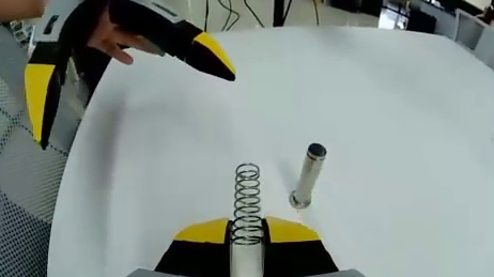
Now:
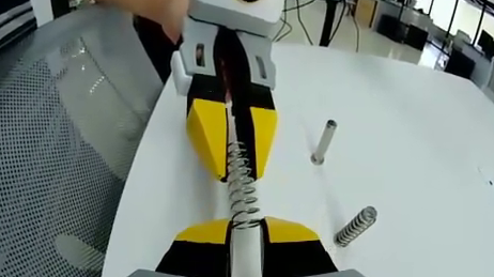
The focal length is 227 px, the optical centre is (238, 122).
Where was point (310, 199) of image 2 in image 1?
hidden
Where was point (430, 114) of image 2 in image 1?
[419, 80]
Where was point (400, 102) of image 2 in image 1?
[382, 71]
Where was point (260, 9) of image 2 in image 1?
moved
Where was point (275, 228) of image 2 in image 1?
on the gripper
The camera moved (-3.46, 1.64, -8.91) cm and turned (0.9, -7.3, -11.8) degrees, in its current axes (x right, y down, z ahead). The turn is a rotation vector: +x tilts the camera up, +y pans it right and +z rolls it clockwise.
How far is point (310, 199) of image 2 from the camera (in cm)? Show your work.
In image 1: hidden, so can't triangulate
Depth by eye ≈ 21.6 cm
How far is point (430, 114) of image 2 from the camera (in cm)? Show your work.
In image 1: (419, 80)
Lens distortion: too large to triangulate
Depth by eye ≈ 35.7 cm
